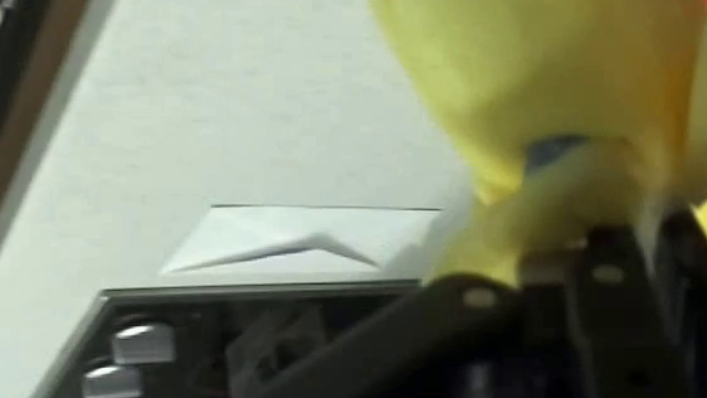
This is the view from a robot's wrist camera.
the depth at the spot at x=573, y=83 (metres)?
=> 0.151 metres
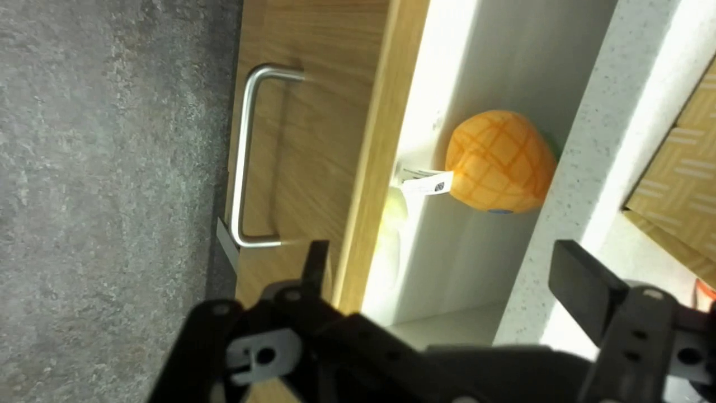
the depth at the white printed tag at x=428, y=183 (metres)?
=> 0.350 metres
